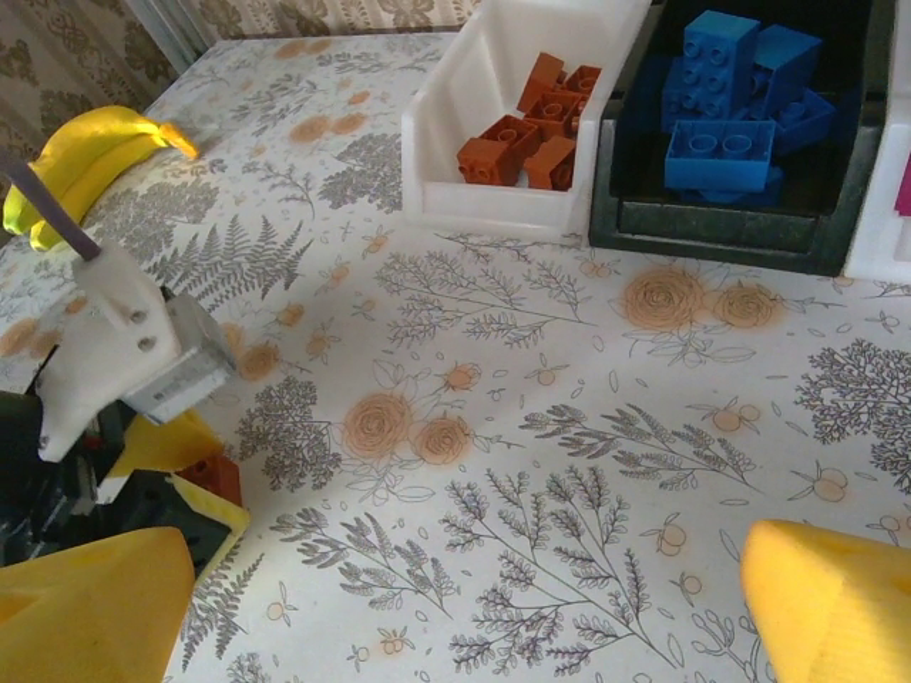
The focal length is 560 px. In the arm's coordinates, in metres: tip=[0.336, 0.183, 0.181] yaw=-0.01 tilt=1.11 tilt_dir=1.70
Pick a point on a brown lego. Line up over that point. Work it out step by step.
Brown lego: pixel (548, 74)
Where the gripper would land: (580, 671)
Gap right in the image ≈ 0.035 m, after correcting for the viewing angle (in raw pixels, the point is left of the landing spot)
Gap up in the image ≈ 0.363 m
Image right, in the arm's axes = (cos(yaw), sin(yaw)) = (cos(-0.01), sin(-0.01)) = (1.000, -0.010)
Image up, in the arm's axes = (-sin(yaw), cos(yaw)) = (0.010, 1.000)
Move = gap right × image right + gap up × image up = 0.035 × (1.000, -0.010) + 0.363 × (0.010, 1.000) = (0.039, 0.363) m
New position = tip + move = (0.336, 0.183) + (0.039, 0.363) = (0.375, 0.546) m
Length of the move = √(0.039² + 0.363²) = 0.365 m
Lined up already (within 0.02 m)? 0.365 ≥ 0.02, so no
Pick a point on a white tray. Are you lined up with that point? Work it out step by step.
White tray: pixel (476, 84)
Where the gripper would land: (580, 671)
Gap right in the image ≈ -0.015 m
Gap up in the image ≈ 0.353 m
Image right, in the arm's axes = (cos(yaw), sin(yaw)) = (cos(-0.01), sin(-0.01)) = (1.000, -0.010)
Image up, in the arm's axes = (-sin(yaw), cos(yaw)) = (0.010, 1.000)
Move = gap right × image right + gap up × image up = -0.015 × (1.000, -0.010) + 0.353 × (0.010, 1.000) = (-0.011, 0.353) m
New position = tip + move = (0.336, 0.183) + (-0.011, 0.353) = (0.325, 0.536) m
Length of the move = √((-0.011)² + 0.353²) = 0.353 m
Lined up (within 0.02 m)? 0.353 ≥ 0.02, so no
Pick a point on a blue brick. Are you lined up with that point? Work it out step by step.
Blue brick: pixel (713, 155)
Where the gripper would land: (580, 671)
Gap right in the image ≈ 0.106 m
Gap up in the image ≈ 0.216 m
Image right, in the arm's axes = (cos(yaw), sin(yaw)) = (cos(-0.01), sin(-0.01)) = (1.000, -0.010)
Image up, in the arm's axes = (-sin(yaw), cos(yaw)) = (0.010, 1.000)
Move = gap right × image right + gap up × image up = 0.106 × (1.000, -0.010) + 0.216 × (0.010, 1.000) = (0.108, 0.215) m
New position = tip + move = (0.336, 0.183) + (0.108, 0.215) = (0.444, 0.398) m
Length of the move = √(0.108² + 0.215²) = 0.241 m
Lined up (within 0.02 m)? 0.241 ≥ 0.02, so no
